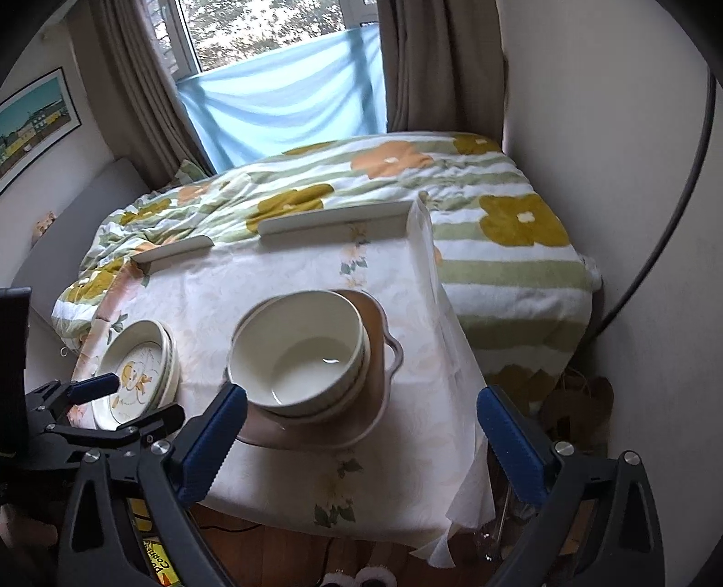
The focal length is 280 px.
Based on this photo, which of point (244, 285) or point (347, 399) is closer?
point (347, 399)

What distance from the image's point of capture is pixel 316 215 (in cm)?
42.0

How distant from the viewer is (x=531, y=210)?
657 mm

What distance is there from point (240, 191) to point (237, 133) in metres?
0.66

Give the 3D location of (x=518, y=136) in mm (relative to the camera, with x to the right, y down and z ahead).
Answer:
(689, -704, 963)

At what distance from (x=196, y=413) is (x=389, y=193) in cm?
76.2

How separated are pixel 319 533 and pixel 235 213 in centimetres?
98.8

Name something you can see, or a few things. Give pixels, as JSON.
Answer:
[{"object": "curtained window", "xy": [276, 37]}]

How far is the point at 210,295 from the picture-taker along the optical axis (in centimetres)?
39.2

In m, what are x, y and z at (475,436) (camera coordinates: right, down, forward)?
(0.092, 0.114, 0.191)

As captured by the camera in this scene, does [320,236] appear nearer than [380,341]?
No

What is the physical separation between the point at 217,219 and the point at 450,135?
1.02m

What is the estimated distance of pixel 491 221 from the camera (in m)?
0.66

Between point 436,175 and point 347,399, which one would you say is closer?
point 347,399

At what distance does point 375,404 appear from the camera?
0.607 feet

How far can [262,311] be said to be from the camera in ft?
0.80

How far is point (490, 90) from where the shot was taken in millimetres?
946

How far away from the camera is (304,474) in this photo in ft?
0.69
